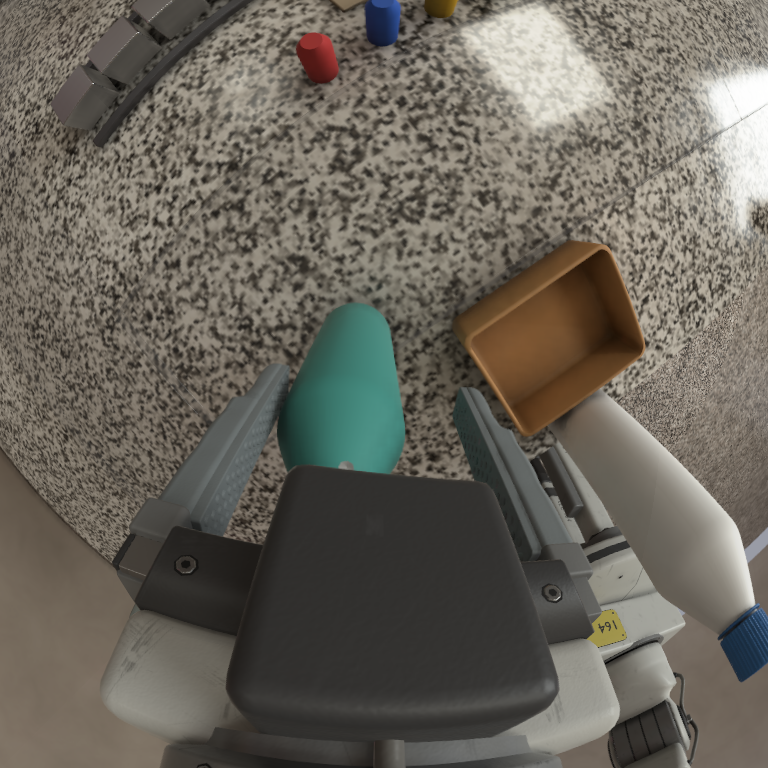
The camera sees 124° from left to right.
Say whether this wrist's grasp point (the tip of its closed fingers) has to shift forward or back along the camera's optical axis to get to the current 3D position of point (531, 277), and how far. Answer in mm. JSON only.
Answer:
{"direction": "forward", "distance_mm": 83}

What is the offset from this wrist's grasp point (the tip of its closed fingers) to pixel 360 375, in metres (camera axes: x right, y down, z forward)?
(-0.004, -0.007, -0.025)

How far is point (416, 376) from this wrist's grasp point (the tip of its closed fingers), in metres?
0.154

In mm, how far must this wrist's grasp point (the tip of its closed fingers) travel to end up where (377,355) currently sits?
20

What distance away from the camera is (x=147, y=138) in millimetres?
217

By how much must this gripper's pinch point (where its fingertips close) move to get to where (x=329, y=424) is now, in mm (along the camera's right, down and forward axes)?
(-14, 10, -47)

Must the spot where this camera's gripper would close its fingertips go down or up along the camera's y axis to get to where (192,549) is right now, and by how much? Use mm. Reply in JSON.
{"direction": "down", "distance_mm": 26}

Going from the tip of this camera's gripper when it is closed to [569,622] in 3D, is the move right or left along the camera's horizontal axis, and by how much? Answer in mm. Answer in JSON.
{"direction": "right", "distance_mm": 39}

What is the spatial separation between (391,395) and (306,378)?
36 mm

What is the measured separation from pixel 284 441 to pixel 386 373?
5.8 cm

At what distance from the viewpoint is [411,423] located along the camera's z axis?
1.110 feet

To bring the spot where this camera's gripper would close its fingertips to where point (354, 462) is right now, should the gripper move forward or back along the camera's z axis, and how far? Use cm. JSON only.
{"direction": "back", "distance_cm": 5.4}

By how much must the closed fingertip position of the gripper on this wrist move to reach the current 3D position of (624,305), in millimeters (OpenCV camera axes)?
(204, -69, 73)

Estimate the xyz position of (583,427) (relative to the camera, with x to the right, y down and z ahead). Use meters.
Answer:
(0.160, 0.035, 0.252)

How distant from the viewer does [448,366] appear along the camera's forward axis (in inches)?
12.38

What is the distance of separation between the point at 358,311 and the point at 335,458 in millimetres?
150

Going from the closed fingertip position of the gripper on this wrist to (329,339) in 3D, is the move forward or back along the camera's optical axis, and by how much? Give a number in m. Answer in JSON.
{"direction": "forward", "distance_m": 0.019}

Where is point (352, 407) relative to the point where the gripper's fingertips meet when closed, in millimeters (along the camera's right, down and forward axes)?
(-6, 5, -40)

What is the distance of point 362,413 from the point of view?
12.8cm

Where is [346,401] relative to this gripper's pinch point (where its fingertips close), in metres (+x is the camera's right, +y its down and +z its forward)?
(-0.009, 0.003, -0.039)
